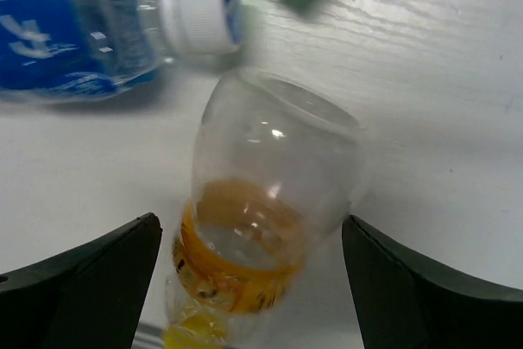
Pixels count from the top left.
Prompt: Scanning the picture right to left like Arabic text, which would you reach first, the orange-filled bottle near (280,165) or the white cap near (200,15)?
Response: the orange-filled bottle

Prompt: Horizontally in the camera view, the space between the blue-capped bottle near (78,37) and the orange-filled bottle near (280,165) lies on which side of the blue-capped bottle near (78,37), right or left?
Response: right

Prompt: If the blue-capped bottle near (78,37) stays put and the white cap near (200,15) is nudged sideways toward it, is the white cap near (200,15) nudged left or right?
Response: left

